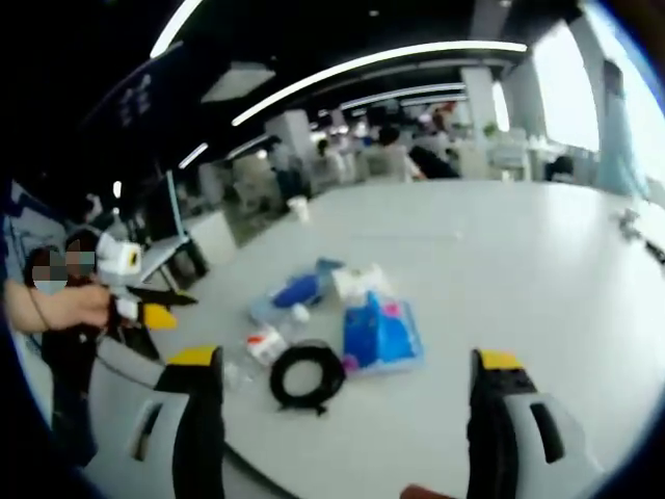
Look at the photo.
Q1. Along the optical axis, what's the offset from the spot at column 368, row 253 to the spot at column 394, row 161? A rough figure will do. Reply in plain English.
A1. Compared with the spot at column 368, row 253, the spot at column 394, row 161 is farther from the lens by 1382 millimetres.

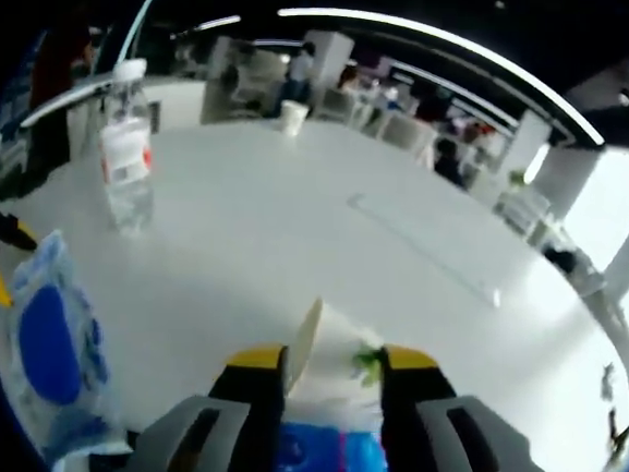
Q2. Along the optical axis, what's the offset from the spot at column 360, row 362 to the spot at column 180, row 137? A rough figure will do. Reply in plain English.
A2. Compared with the spot at column 360, row 362, the spot at column 180, row 137 is farther from the lens by 314 millimetres.

